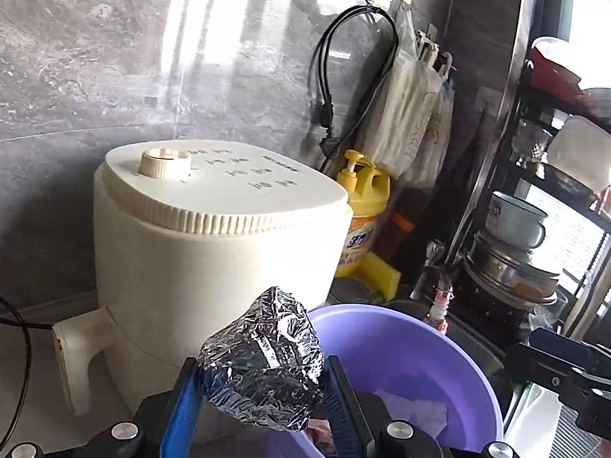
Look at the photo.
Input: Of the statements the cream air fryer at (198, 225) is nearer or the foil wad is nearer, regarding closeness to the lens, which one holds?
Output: The foil wad is nearer.
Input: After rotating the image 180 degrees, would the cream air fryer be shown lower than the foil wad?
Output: Yes.
